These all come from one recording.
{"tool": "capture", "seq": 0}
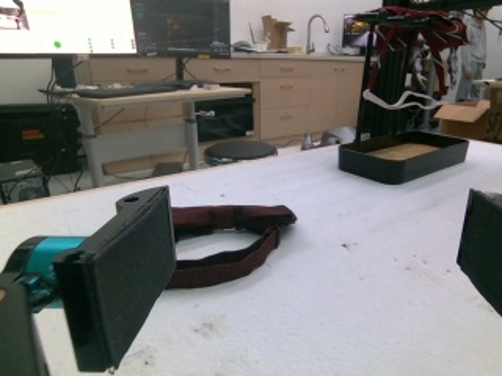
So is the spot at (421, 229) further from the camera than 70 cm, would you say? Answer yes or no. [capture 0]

no

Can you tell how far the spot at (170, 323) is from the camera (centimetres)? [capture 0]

approx. 19.1 cm

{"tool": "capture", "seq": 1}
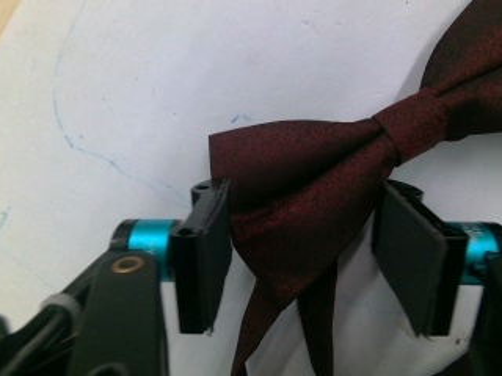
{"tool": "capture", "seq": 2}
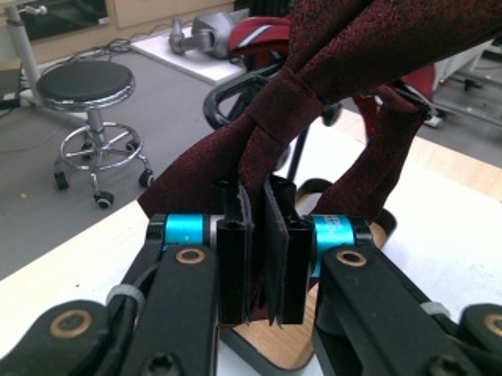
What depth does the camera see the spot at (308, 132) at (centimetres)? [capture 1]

approx. 8.9 cm

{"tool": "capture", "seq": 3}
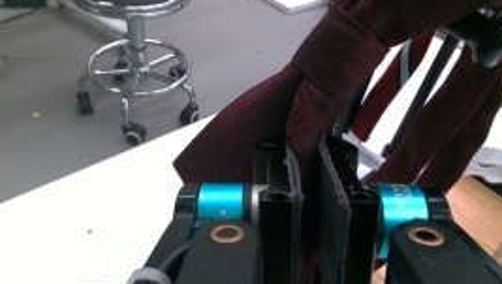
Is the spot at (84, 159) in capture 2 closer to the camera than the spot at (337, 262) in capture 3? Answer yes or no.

no

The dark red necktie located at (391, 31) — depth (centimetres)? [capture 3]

approx. 8.2 cm

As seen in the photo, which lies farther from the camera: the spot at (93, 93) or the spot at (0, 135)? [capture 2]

the spot at (0, 135)

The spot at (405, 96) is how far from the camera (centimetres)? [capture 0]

approx. 43.3 cm

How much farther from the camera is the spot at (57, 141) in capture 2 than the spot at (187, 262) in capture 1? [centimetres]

141.4 cm

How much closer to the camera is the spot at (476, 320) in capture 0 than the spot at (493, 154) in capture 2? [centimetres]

155.3 cm

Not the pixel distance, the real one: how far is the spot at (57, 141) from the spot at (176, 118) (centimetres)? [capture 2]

approx. 57.6 cm

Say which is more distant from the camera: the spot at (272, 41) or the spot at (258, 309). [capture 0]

the spot at (272, 41)

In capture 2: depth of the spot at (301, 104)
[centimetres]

approx. 8.9 cm

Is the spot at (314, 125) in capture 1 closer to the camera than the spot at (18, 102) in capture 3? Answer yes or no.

yes

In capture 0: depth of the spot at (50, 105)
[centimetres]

approx. 236.0 cm

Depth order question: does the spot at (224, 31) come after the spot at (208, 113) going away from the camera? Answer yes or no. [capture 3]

yes

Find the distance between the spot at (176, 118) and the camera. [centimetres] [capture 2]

approx. 171.4 cm

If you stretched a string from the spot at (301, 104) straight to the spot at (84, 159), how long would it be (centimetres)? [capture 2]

approx. 142.6 cm

